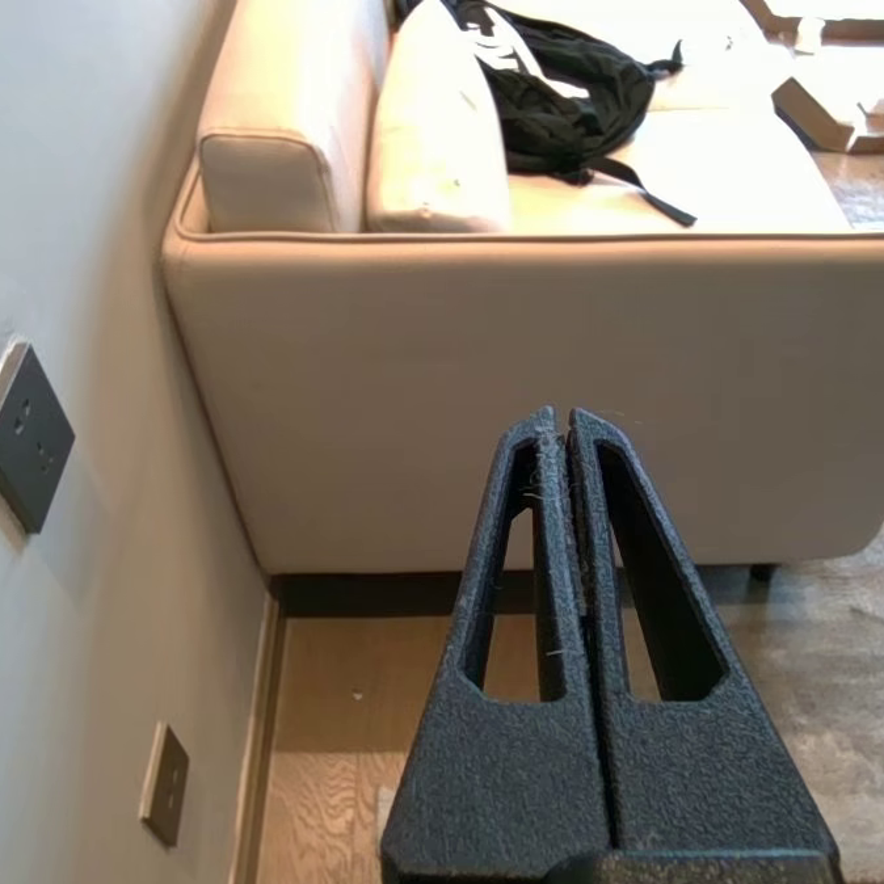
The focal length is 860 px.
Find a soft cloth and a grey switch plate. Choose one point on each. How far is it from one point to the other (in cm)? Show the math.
Soft cloth: pixel (438, 192), depth ≈ 86.2 cm
Grey switch plate: pixel (169, 762), depth ≈ 76.7 cm
Gap in the image plane ≈ 59.3 cm
Depth gap = 86.2 − 76.7 = 9.5 cm
Straight-line distance = √(gap in the image plane² + depth gap²) = √(59.3² + 9.5²) = 60.1 cm
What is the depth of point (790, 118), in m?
2.173
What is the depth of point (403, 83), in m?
1.021
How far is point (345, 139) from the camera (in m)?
0.835
